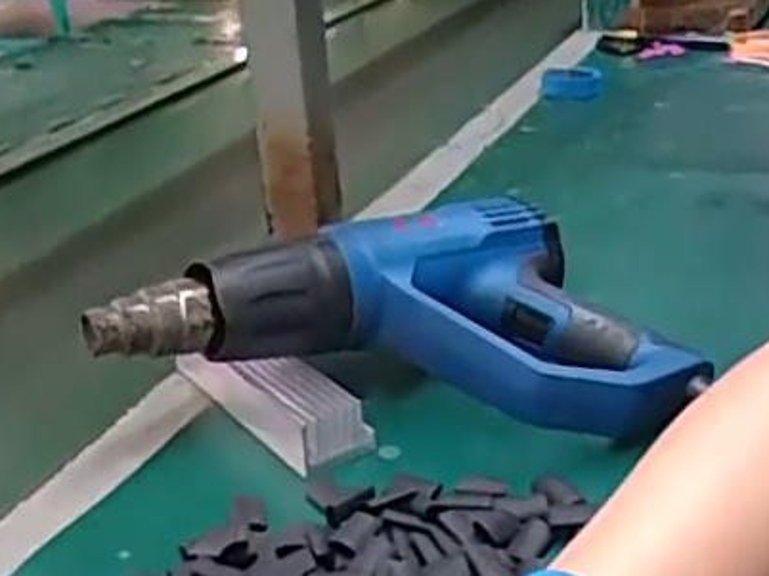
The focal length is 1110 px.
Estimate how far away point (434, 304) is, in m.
0.558
